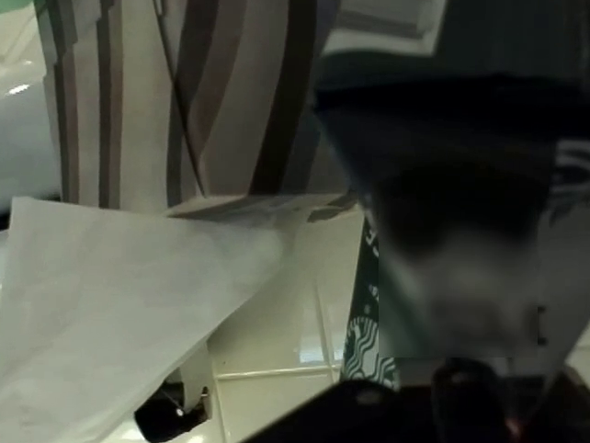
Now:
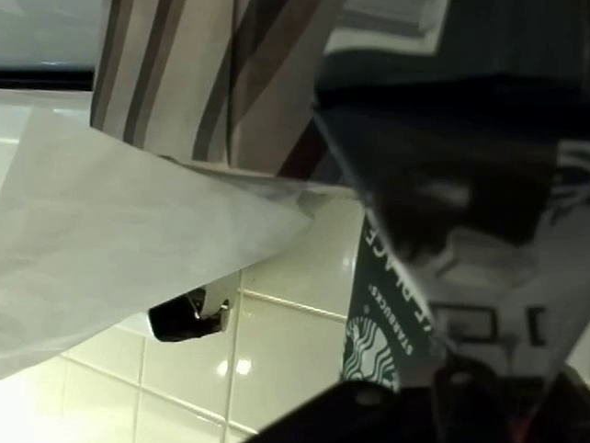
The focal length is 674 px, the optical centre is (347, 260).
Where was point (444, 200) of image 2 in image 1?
moved
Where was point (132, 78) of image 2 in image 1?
[90, 159]
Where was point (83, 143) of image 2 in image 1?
[65, 220]
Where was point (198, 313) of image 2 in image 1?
[180, 410]
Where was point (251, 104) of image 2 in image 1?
[207, 136]
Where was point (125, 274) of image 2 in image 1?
[135, 333]
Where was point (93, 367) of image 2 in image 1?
out of view
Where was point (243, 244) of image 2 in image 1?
[235, 277]
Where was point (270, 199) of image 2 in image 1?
[250, 227]
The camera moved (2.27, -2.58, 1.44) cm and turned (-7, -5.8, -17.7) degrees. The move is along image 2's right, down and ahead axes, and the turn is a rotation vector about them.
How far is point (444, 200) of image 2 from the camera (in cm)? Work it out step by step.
Same point in image 1: it moved, so can't triangulate
Estimated depth ≈ 10.0 cm
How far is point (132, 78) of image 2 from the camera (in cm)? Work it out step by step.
Same point in image 1: (90, 159)
Lens distortion: small
With the camera's turn undone = (90, 159) rotated by (7, 5.8, 17.7) degrees = (213, 14)
Shift in x = 213 − 132 = 81 px
Pixels from centre = 213 − 347 = -134 px
Depth = (focal length × move right − pixels from centre × move ahead) ÷ shift = (674 × 2.27 − (-134) × 1.44) ÷ 81 = (1529.98 − (-192.96)) ÷ 81 = 1722.94 ÷ 81 = 21.3 cm
